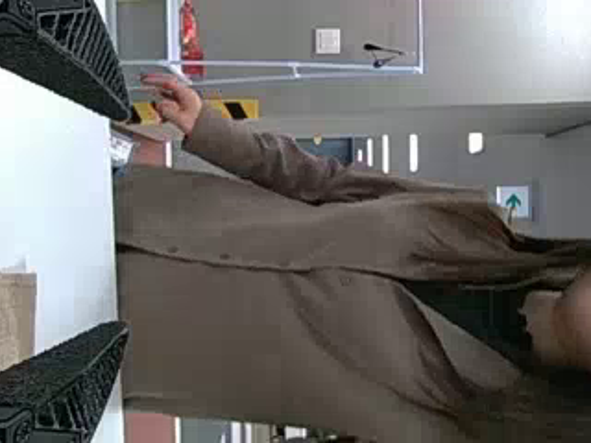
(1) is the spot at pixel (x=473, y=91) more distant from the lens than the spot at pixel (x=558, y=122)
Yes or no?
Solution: No.
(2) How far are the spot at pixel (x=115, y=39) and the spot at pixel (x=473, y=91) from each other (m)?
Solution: About 1.84 m, straight-line.
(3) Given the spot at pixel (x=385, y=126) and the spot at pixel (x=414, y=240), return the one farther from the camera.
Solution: My answer is the spot at pixel (x=385, y=126).
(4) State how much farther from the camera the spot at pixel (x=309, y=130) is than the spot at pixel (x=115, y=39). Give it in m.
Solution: Something like 0.45 m.
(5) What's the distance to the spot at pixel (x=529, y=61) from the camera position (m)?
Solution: About 1.95 m from the camera.
